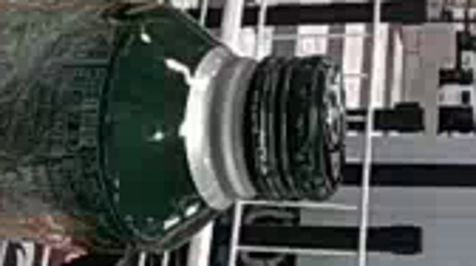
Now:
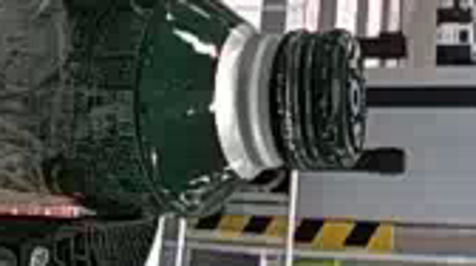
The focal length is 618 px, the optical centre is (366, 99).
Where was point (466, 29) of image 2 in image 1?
[467, 91]
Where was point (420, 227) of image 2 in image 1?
out of view
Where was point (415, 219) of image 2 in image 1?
out of view
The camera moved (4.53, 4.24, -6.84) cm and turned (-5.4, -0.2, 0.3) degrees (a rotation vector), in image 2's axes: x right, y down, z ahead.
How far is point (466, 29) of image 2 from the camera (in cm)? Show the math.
In image 1: (467, 91)
Lens distortion: small
Without the rotation = (467, 91) rotated by (5.4, 0.2, -0.3) degrees = (470, 32)
Shift in x = 470 − 466 = 4 px, too small to triangulate
Depth by eye ≈ 924.2 cm
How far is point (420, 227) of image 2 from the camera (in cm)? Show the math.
In image 1: out of view, so can't triangulate
Depth by eye ≈ 204.7 cm
